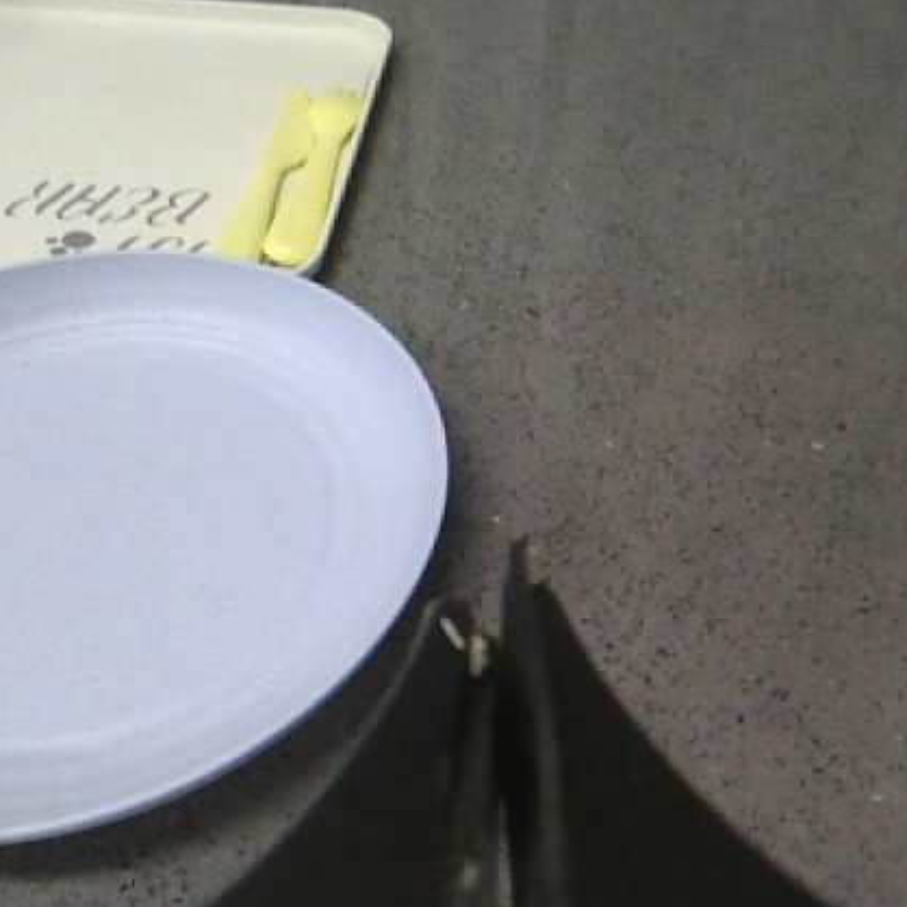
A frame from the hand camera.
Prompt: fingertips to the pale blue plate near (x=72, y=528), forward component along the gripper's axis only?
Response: I'd say 20.7 centimetres.

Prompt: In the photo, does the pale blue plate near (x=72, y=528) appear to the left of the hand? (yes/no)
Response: yes

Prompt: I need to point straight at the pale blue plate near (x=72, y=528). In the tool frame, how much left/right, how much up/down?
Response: You'd move 13.3 centimetres to the left and 9.3 centimetres down.

